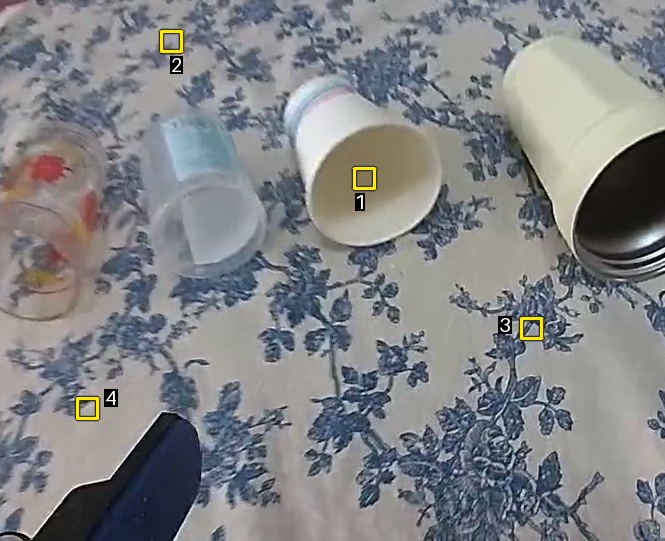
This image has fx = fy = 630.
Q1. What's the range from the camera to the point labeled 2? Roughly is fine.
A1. approximately 519 mm

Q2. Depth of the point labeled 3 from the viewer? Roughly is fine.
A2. approximately 282 mm

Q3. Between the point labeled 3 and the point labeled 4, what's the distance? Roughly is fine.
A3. approximately 214 mm

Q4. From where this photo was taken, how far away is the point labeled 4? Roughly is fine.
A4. approximately 279 mm

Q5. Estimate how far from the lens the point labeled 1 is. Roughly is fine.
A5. approximately 309 mm

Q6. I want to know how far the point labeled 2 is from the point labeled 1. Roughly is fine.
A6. approximately 308 mm

